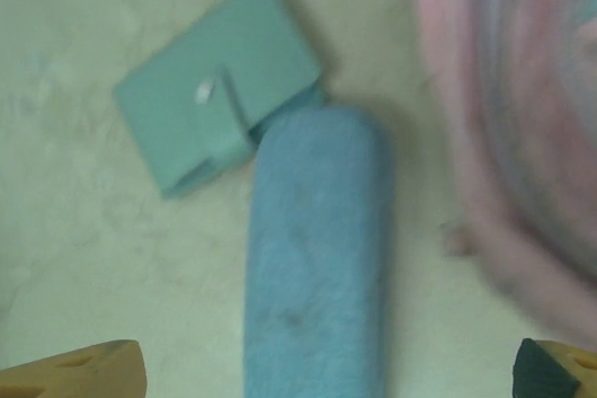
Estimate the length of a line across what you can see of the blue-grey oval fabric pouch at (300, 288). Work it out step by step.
True span: about 6.0 cm
Opposite edges: (246, 287), (387, 292)
Span in pixels = sqrt((387 - 246)^2 + (292 - 287)^2) = 141 px
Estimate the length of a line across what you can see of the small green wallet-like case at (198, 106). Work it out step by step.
True span: about 10.6 cm
Opposite edges: (141, 150), (303, 28)
Span in pixels = sqrt((303 - 141)^2 + (150 - 28)^2) = 203 px
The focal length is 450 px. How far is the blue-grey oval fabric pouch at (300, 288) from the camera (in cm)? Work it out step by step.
Distance from the camera = focal length * true span / span in pixels = 450 * 6.0 / 141 = 19.1 cm
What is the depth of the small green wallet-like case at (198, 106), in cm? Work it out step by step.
Distance from the camera = focal length * true span / span in pixels = 450 * 10.6 / 203 = 23.5 cm
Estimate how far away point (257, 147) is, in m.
0.216
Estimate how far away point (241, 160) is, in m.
0.222
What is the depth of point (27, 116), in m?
0.293
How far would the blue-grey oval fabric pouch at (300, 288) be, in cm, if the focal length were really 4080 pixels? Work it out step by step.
Distance from the camera = focal length * true span / span in pixels = 4080 * 6.0 / 141 = 173.6 cm
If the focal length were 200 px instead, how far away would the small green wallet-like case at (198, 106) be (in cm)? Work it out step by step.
Distance from the camera = focal length * true span / span in pixels = 200 * 10.6 / 203 = 10.4 cm
